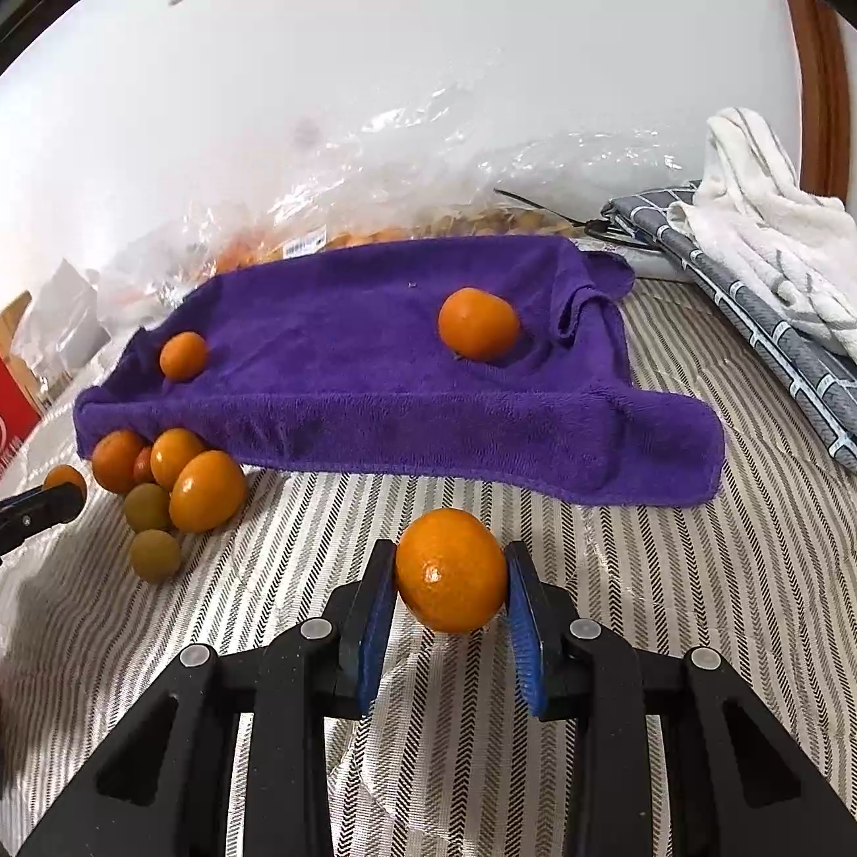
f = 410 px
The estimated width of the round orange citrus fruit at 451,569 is 3.0cm.
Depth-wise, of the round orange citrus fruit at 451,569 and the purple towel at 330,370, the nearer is the round orange citrus fruit.
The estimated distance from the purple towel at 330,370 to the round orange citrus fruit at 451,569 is 17.0cm.
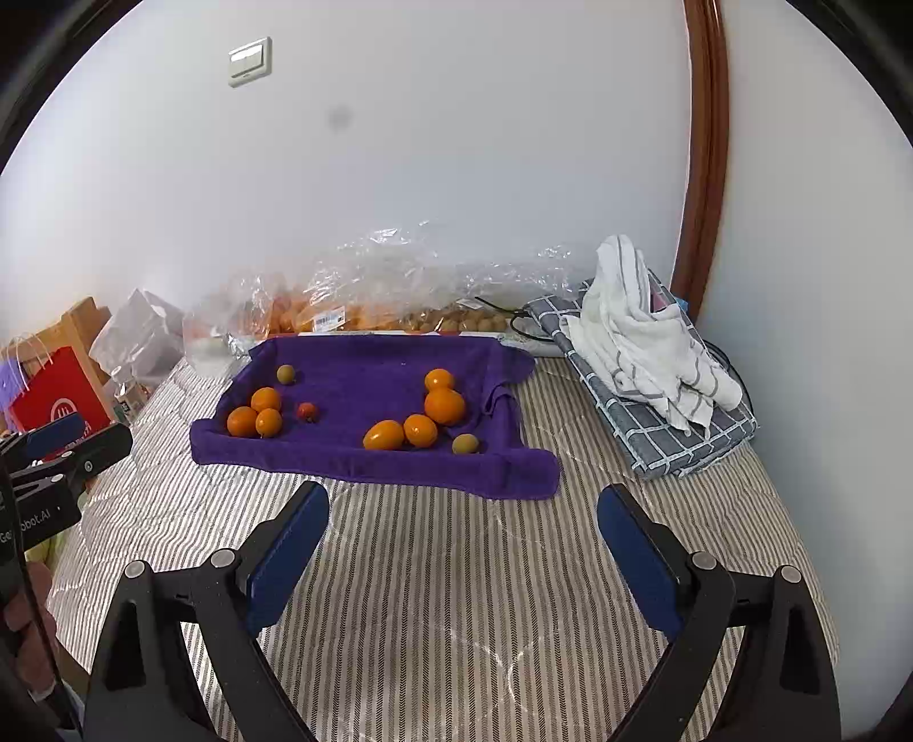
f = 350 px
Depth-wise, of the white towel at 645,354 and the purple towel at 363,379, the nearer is the white towel.
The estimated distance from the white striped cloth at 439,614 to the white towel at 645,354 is 33.2cm.
